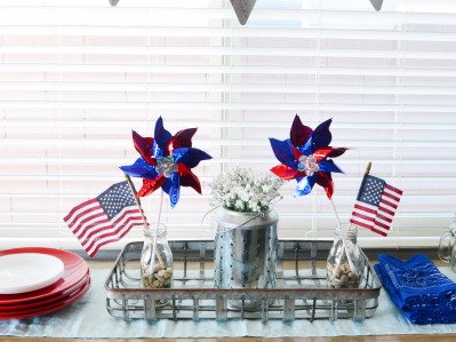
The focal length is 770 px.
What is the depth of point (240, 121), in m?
1.703
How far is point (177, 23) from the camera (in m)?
1.719
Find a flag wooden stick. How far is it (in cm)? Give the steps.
Pixel: (144, 217)
Endpoints: (127, 174), (162, 267)
Apparent span = sqrt((162 - 127)^2 + (267 - 174)^2) = 99 px
True span ≈ 19.2 cm
Distance = focal length * true span / apparent span = 770 * 19.2 / 99 = 149.3 cm
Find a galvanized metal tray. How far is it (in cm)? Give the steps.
Pixel: (231, 304)
Endpoints: (105, 286), (380, 288)
Apparent span = sqrt((380 - 105)^2 + (288 - 286)^2) = 275 px
True span ≈ 52.6 cm
Distance = focal length * true span / apparent span = 770 * 52.6 / 275 = 147.3 cm
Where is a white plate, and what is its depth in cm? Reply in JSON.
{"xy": [17, 272], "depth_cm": 152.2}
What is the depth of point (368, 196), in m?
1.516
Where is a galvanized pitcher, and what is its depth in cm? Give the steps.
Pixel: (246, 249)
Endpoints: (246, 213), (246, 305)
Apparent span = 305 - 213 = 92 px
True span ≈ 17.6 cm
Distance = focal length * true span / apparent span = 770 * 17.6 / 92 = 147.3 cm
